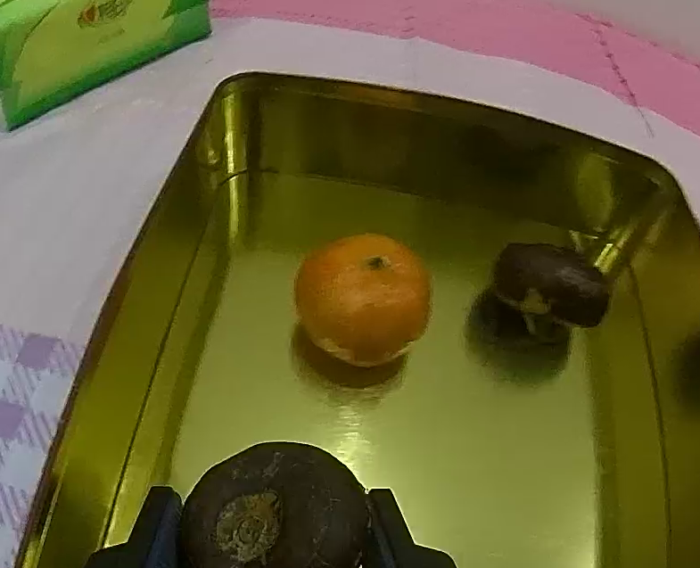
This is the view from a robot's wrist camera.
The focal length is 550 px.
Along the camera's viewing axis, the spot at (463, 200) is 24.0 cm out.
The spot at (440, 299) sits 20.8 cm from the camera.
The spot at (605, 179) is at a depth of 21.7 cm.
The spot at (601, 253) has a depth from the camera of 23.7 cm.
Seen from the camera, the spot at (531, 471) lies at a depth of 17.0 cm.
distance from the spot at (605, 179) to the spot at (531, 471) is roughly 12.7 cm
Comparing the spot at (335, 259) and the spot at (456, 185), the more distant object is the spot at (456, 185).
